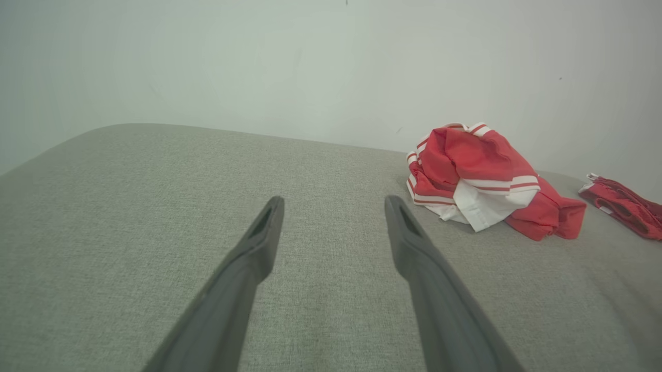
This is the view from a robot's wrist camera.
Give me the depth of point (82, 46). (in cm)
I'd estimate 48.6 cm.
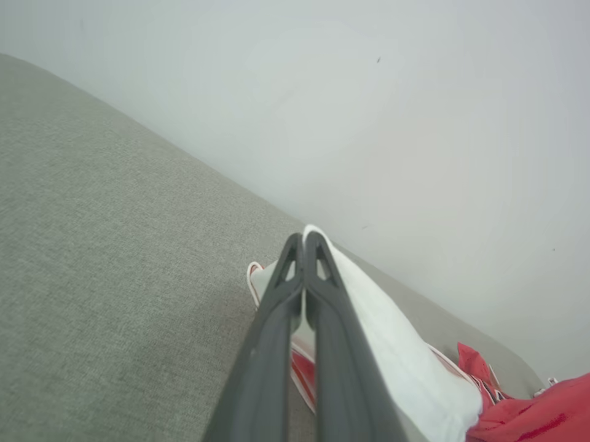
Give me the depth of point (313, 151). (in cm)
I'd estimate 54.5 cm.
